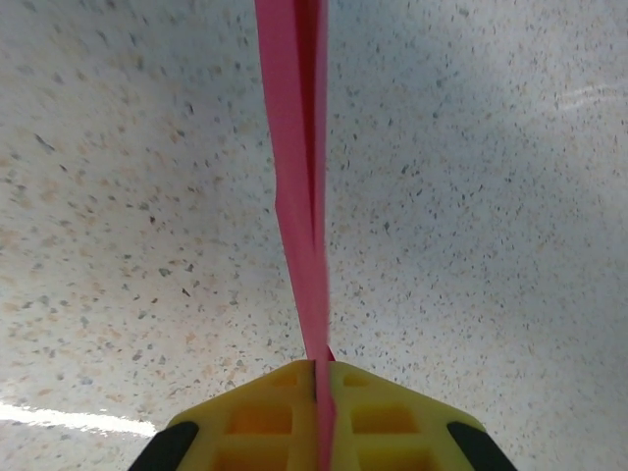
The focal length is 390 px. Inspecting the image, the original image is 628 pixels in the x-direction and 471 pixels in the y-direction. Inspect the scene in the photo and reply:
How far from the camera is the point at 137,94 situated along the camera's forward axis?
14.1cm

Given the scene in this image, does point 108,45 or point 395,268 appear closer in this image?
point 108,45

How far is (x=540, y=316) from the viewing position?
0.277m

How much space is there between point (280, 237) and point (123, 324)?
2.84 inches

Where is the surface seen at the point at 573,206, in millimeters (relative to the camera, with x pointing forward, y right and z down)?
(284, 192, -25)

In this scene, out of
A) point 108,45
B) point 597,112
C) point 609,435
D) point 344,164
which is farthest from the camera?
point 609,435

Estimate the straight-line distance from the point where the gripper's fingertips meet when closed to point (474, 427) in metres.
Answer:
0.040

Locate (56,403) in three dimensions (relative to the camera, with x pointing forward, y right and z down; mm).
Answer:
(138, -94, 60)

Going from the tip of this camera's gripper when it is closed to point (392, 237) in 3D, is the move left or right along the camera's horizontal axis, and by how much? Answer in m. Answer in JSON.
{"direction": "right", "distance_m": 0.040}

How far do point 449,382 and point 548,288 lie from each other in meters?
0.109

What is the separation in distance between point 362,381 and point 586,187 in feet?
0.971

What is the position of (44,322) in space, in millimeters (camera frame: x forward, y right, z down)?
(134, -96, 29)

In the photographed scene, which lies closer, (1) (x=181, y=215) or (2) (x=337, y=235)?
(1) (x=181, y=215)

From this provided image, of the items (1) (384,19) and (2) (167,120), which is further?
(1) (384,19)

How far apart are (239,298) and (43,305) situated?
0.071m

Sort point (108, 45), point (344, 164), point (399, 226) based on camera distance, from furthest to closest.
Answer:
1. point (399, 226)
2. point (344, 164)
3. point (108, 45)

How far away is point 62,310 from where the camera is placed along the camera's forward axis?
136mm

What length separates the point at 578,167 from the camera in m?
0.281

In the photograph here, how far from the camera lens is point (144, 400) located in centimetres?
15.3

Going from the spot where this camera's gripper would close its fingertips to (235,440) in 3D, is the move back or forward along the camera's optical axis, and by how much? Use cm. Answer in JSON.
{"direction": "back", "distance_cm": 3.5}

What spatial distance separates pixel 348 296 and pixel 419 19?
5.85 inches

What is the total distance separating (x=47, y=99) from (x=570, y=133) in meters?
0.310

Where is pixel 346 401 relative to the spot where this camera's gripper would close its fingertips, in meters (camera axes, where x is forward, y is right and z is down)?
(-0.024, 0.004, -0.005)

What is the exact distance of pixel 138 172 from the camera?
0.144 metres

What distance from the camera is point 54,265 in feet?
0.439

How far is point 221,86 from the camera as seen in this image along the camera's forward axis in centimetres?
15.5

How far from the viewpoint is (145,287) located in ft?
0.489
